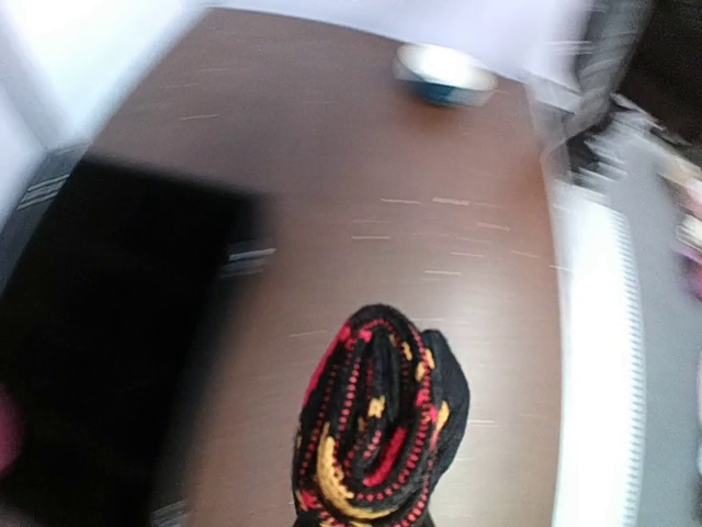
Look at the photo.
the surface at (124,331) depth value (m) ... 0.277
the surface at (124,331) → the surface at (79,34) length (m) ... 0.392
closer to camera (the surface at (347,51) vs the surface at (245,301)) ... surface at (245,301)
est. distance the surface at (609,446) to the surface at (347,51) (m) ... 0.716
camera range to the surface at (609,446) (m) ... 0.354
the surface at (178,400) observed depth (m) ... 0.272
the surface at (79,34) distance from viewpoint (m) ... 0.310
